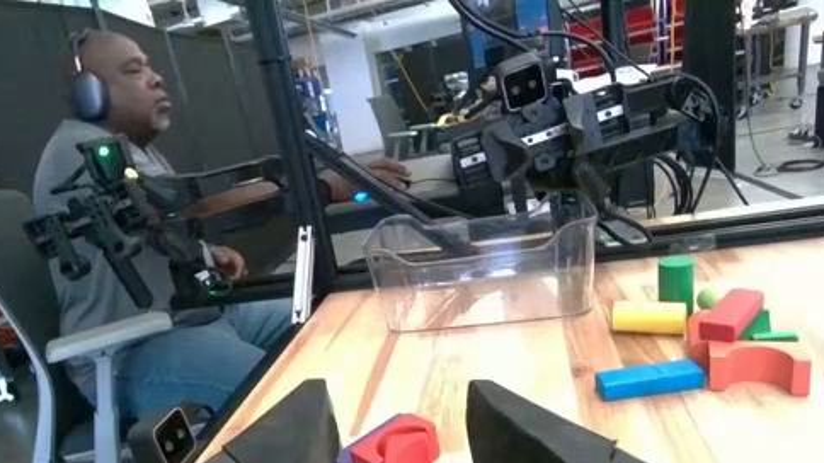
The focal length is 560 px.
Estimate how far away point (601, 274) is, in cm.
68.8
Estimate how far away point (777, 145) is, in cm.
389.7
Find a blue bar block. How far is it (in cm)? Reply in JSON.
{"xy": [647, 380], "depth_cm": 43.3}
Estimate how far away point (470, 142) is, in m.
0.601
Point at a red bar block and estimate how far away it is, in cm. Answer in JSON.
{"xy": [736, 312], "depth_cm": 44.1}
